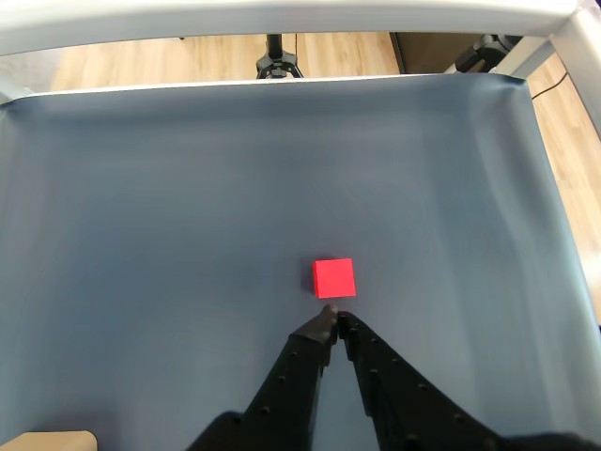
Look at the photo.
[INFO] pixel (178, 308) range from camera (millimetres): 169
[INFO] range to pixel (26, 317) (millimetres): 163
